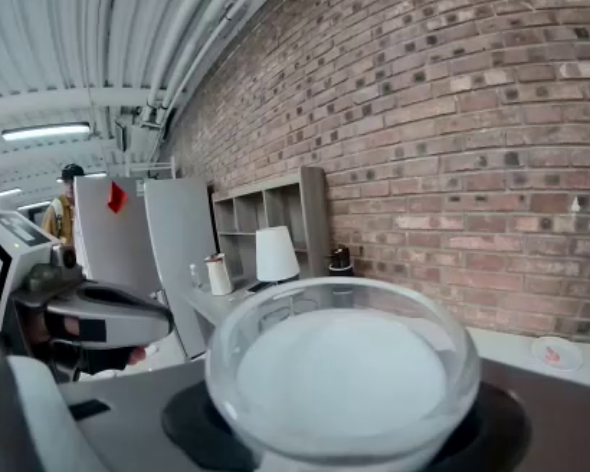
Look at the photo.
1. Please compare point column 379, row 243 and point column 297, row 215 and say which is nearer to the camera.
point column 379, row 243
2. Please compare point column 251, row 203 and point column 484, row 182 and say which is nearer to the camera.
point column 484, row 182
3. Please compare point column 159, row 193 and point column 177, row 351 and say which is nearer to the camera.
point column 159, row 193
